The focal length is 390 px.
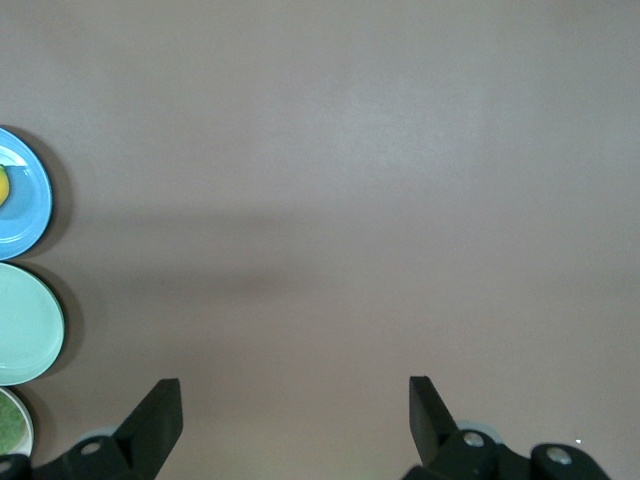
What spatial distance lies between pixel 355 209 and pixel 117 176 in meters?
0.35

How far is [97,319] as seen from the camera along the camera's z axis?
0.60m

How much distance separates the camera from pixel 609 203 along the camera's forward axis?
58.5 cm

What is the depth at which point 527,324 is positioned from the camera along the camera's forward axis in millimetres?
618

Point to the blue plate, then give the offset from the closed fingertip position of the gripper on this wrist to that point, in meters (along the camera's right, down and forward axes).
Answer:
(26, 206), offset (-0.420, -0.111, 0.394)

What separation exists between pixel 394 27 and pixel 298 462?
0.70m

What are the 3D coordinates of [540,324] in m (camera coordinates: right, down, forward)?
(0.351, 0.133, 0.618)

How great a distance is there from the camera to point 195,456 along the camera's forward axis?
0.65 metres

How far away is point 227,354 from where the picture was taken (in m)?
0.62

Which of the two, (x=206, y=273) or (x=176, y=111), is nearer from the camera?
(x=176, y=111)

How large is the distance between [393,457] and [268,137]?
0.56 metres

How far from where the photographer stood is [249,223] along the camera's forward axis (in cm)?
58.1

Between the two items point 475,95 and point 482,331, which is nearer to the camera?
point 475,95

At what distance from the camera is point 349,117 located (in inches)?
21.90

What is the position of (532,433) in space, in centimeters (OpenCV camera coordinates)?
(35.7, 32.7, 65.2)

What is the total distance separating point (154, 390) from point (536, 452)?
121 millimetres

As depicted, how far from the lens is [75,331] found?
1.986 feet

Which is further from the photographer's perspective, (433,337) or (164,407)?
(433,337)
